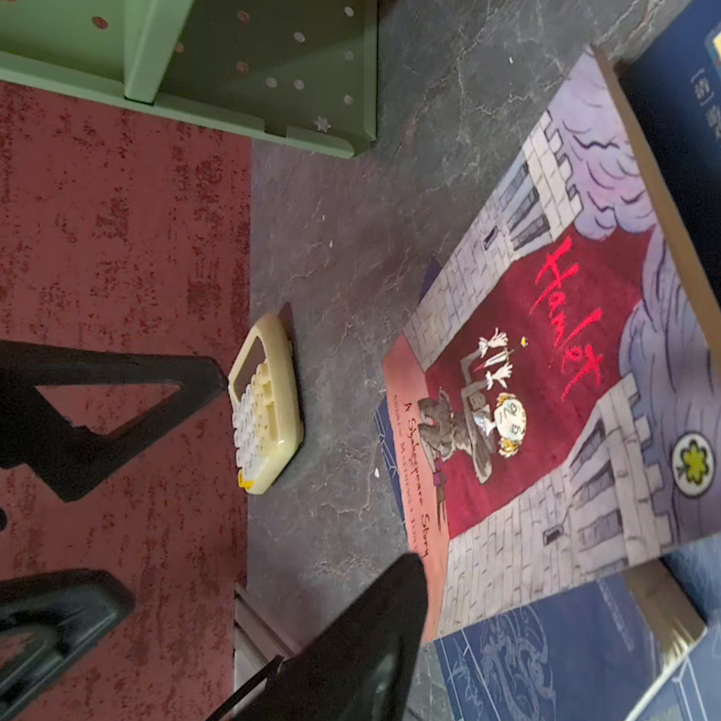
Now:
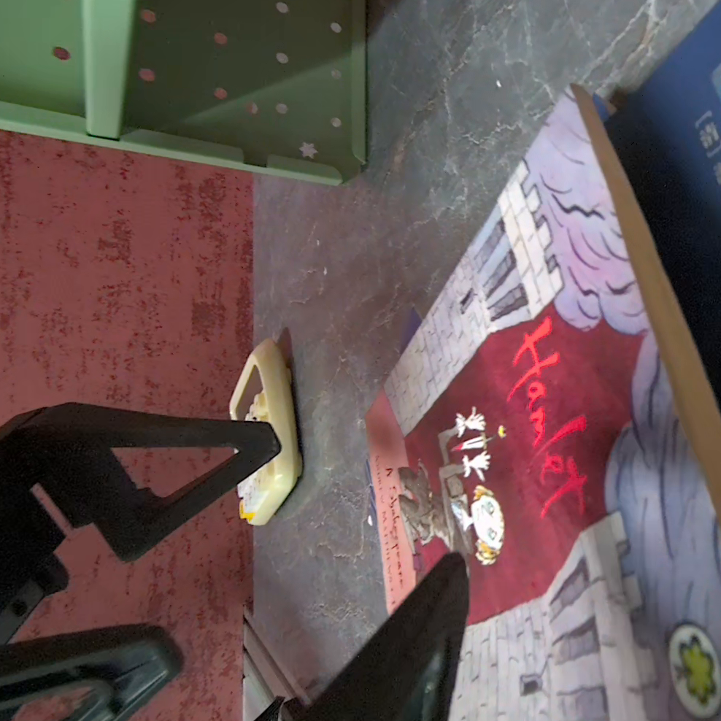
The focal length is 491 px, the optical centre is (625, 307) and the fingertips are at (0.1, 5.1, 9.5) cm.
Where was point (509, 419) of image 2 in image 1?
[531, 330]
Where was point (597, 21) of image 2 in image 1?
[603, 3]
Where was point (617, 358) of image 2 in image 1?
[630, 254]
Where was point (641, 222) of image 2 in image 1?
[647, 149]
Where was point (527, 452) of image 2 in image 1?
[549, 352]
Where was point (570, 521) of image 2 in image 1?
[588, 394]
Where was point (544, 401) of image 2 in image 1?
[565, 306]
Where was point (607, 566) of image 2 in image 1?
[621, 418]
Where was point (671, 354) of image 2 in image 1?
[674, 239]
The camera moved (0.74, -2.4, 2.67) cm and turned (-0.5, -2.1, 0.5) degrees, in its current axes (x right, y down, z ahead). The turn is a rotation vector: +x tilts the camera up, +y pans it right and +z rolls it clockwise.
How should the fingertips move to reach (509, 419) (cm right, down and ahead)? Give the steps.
In image 1: (531, 330)
Lens distortion: small
With the camera's turn undone = (531, 330) rotated by (0.5, 2.1, -0.5) degrees = (550, 326)
Parallax in y = 326 - 419 = -93 px
Pixels from centre = 326 - 307 = 19 px
Depth = (focal length · move down - pixels from centre · move ahead) / parallax = (491 · (-2.4) - 19 · 2.67) / (-93) = (-1178.4 - 50.73) / (-93) = -1229.13 / (-93) = 13.2 cm
Right of the camera ≈ -3.1 cm
Down from the camera ≈ 2.8 cm
Offset = (right, down, depth) - fingertips = (-3.1, 2.8, 13.2) - (0.1, 5.1, 9.5) = (-3.2, -2.3, 3.7) cm
Between the fingers? no
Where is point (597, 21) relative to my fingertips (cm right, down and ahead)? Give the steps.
In image 1: (603, 3)
Lens distortion: small, but non-square pixels can throw off triangulation
Estimated depth ≈ 17.7 cm
Right of the camera ≈ -1.0 cm
Down from the camera ≈ -9.6 cm
Offset = (right, down, depth) - fingertips = (-1.0, -9.6, 17.7) - (0.1, 5.1, 9.5) = (-1.1, -14.7, 8.2) cm
Between the fingers? no
